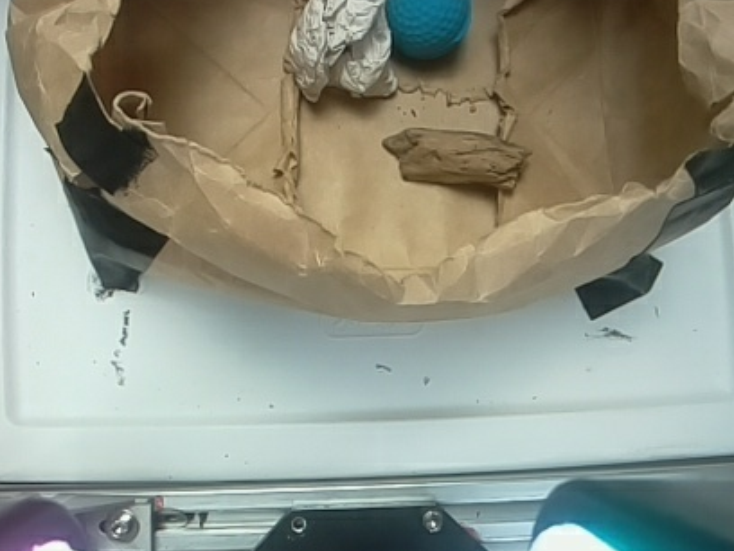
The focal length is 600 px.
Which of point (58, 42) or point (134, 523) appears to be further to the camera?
point (134, 523)

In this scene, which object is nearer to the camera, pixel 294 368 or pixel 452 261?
pixel 452 261

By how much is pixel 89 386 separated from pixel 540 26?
28.8 cm

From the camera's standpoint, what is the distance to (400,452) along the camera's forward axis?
282 millimetres

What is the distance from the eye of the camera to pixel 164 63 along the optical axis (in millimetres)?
296

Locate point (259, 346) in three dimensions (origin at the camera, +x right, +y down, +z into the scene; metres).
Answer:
(-0.051, 0.034, 0.284)

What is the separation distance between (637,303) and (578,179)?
0.223 ft

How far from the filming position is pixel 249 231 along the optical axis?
6.54 inches

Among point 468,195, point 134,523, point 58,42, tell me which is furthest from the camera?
point 468,195

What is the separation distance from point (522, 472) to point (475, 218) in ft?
0.41

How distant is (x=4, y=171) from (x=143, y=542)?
7.88 inches

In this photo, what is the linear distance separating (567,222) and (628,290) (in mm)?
130

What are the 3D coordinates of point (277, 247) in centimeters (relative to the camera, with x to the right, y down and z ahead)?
(-2.5, -0.8, 16.6)

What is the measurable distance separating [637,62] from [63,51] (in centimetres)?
26.6

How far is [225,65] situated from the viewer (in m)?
0.30

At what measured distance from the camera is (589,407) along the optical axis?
0.30 m

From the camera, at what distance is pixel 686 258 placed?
31.3 cm

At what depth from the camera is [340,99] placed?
307 mm

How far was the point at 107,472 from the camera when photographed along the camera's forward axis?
0.27 m

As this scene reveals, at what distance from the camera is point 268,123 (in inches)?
11.67

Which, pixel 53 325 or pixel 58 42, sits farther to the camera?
pixel 53 325

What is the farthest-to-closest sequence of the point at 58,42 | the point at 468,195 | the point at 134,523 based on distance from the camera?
the point at 468,195, the point at 134,523, the point at 58,42

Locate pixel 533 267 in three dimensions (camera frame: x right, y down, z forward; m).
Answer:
(0.048, -0.002, 0.178)
